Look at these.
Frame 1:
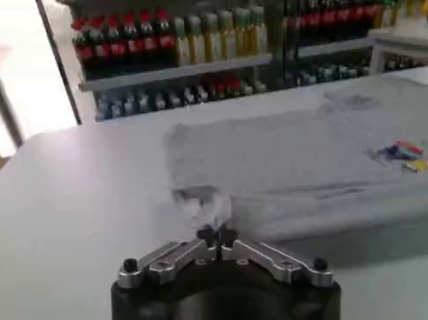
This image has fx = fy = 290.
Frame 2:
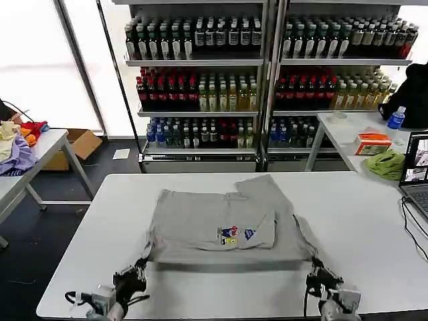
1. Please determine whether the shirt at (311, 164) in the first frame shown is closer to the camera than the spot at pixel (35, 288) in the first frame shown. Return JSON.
{"value": false}
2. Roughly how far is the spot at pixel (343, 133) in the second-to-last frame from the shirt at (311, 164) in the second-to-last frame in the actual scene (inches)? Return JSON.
{"value_in": 4}
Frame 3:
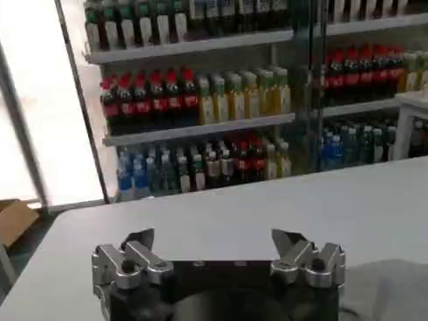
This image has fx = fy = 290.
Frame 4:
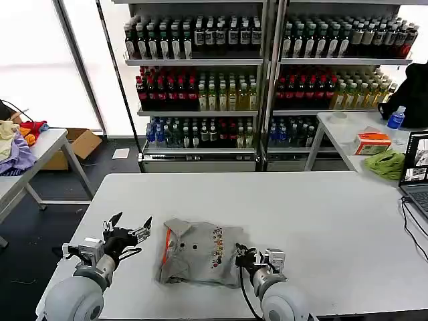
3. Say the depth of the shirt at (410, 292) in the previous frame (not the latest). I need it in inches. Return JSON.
{"value_in": 13}
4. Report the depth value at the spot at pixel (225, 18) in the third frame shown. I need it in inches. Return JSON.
{"value_in": 49}
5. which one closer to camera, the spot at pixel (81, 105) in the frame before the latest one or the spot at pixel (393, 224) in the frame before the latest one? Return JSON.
{"value": "spot at pixel (393, 224) in the frame before the latest one"}
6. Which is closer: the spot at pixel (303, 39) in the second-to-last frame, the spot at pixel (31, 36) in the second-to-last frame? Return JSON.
{"value": "spot at pixel (303, 39) in the second-to-last frame"}
